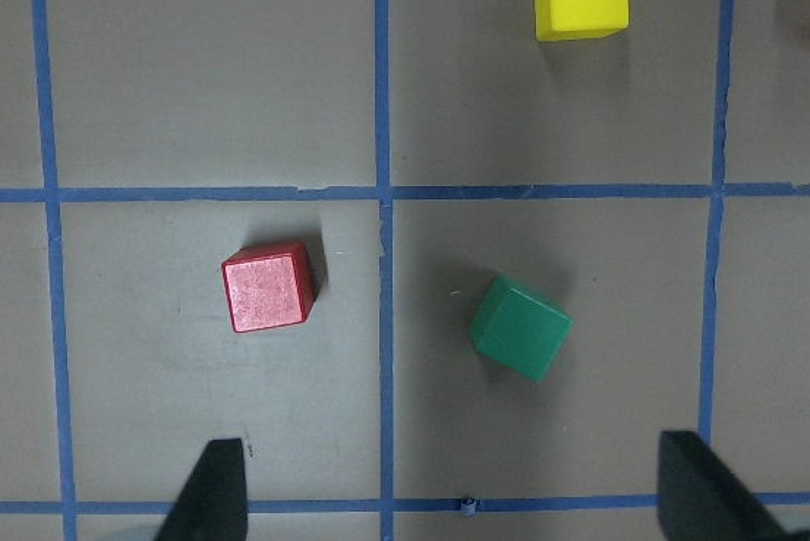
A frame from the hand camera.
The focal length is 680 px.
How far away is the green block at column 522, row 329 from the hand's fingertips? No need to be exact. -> That's about 12 in.
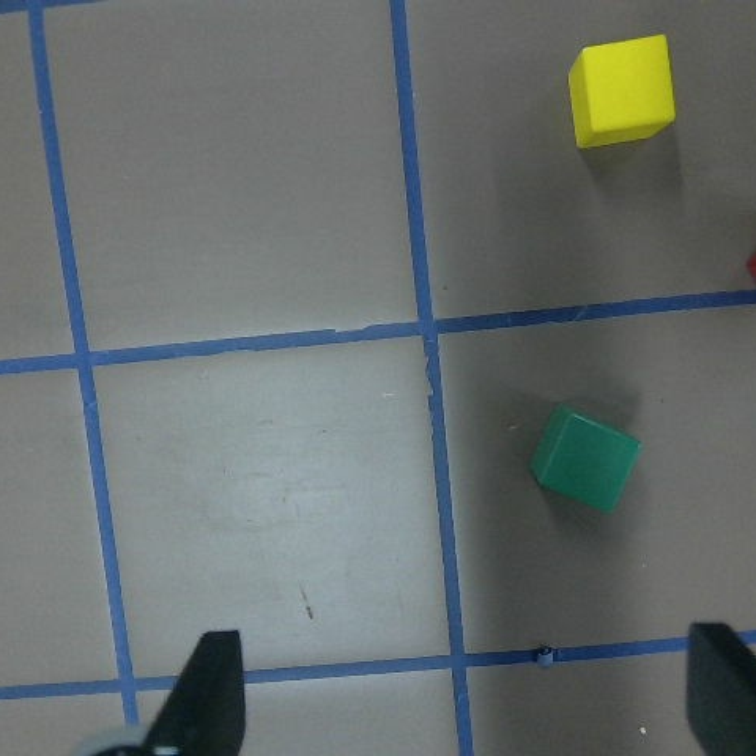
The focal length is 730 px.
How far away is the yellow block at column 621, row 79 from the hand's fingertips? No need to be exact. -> That's about 15 in.
